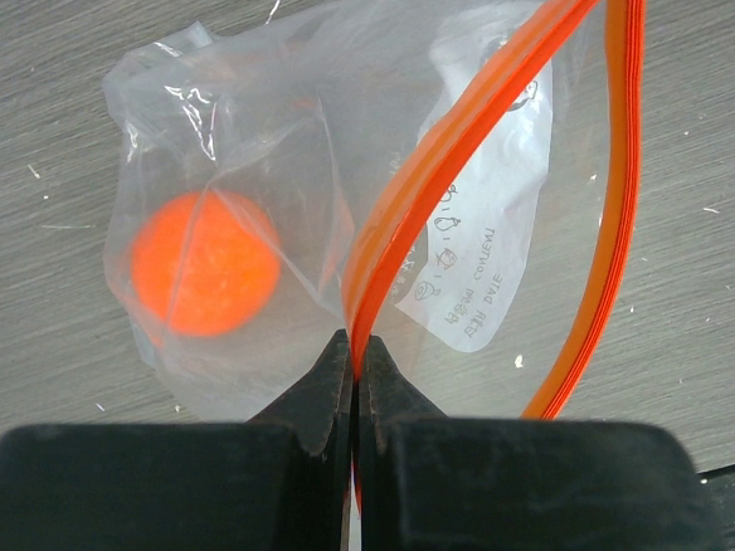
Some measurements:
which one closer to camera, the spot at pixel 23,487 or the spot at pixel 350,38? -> The spot at pixel 23,487
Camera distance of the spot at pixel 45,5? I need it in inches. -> 11.9 in
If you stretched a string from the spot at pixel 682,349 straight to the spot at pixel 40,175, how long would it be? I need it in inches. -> 17.2 in
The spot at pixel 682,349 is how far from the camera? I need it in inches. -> 12.7 in
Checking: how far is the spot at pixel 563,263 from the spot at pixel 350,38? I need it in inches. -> 7.6 in
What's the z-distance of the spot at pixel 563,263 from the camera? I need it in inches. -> 12.5 in
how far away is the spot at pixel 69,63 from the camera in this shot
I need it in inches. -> 12.1 in
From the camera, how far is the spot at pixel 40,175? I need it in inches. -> 12.6 in
